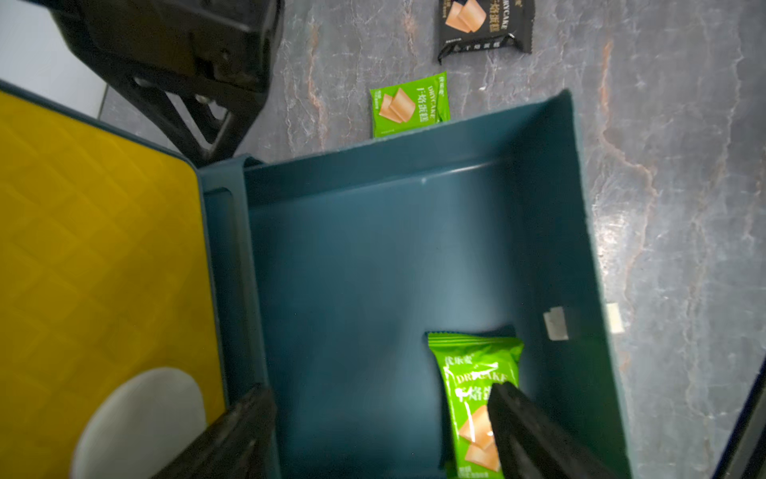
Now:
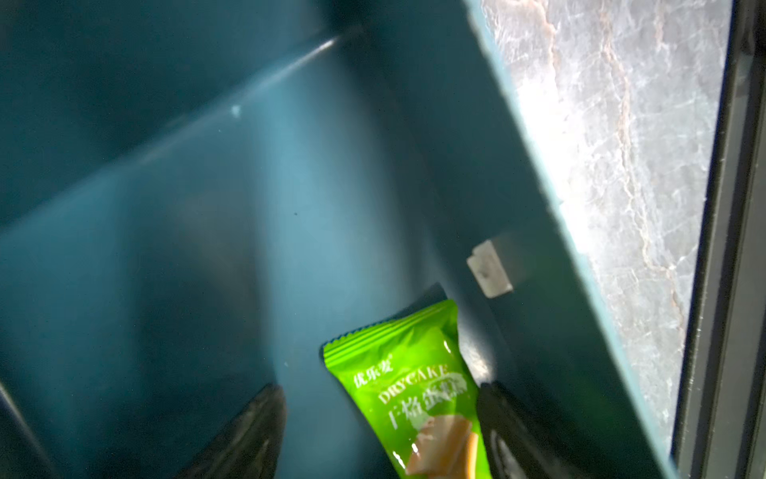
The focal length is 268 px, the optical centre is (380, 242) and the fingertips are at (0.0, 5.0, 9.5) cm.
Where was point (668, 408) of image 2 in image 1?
out of view
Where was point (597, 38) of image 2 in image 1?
[690, 211]
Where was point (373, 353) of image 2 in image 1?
[461, 348]
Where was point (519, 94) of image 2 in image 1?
[612, 228]
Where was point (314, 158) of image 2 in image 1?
[459, 225]
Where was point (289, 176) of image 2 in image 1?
[440, 229]
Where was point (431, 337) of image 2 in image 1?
[501, 354]
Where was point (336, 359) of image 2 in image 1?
[435, 343]
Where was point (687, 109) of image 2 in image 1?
[759, 293]
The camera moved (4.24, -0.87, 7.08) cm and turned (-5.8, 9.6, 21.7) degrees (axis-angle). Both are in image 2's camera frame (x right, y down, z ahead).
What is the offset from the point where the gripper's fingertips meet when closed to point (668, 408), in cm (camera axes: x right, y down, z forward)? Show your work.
Match in image 1: out of view, so can't triangulate
Depth ≈ 18.5 cm
Right of the camera ≈ 20.0 cm
Down from the camera ≈ 10.8 cm
Offset = (right, down, depth) − fingertips = (20.0, 10.8, 18.5) − (0.0, 5.0, 9.5) = (20.0, 5.8, 9.0) cm
Is that point where the fingertips would close? no
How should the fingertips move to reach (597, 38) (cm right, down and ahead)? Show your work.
Match in image 1: (690, 211)
Lens distortion: small, but non-square pixels can throw off triangulation
Depth ≈ 16.0 cm
Right of the camera ≈ 13.0 cm
Down from the camera ≈ -11.5 cm
Offset = (right, down, depth) − fingertips = (13.0, -11.5, 16.0) − (0.0, 5.0, 9.5) = (13.0, -16.5, 6.5) cm
Is that point where the fingertips would close? no
